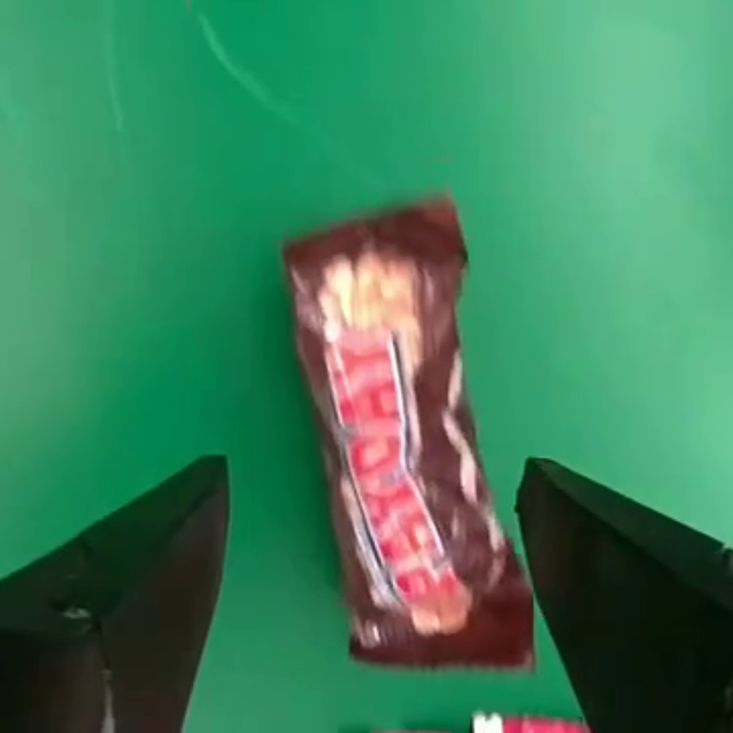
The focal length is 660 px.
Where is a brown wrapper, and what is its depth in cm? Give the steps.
Pixel: (436, 587)
Opposite edges: (370, 218), (448, 665)
Apparent size = √((448 - 370)² + (665 - 218)²) = 454 px
Actual size ≈ 8.5 cm
Depth = focal length × actual size / apparent size = 660 × 8.5 / 454 = 12.4 cm
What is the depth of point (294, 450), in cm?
14.9
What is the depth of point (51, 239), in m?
0.14
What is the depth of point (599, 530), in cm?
8.0
